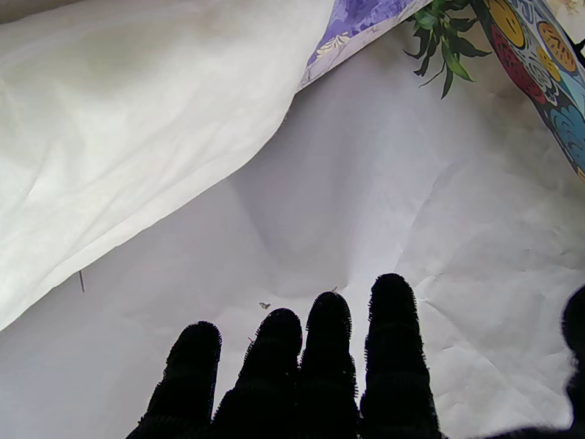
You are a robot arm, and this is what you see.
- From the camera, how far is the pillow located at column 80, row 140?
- 17.6 cm
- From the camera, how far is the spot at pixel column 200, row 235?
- 57.9 cm
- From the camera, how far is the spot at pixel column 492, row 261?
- 80.0 cm
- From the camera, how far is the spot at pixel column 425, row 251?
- 76.3 cm
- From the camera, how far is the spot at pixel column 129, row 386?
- 51.1 cm
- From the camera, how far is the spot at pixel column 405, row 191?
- 73.9 cm
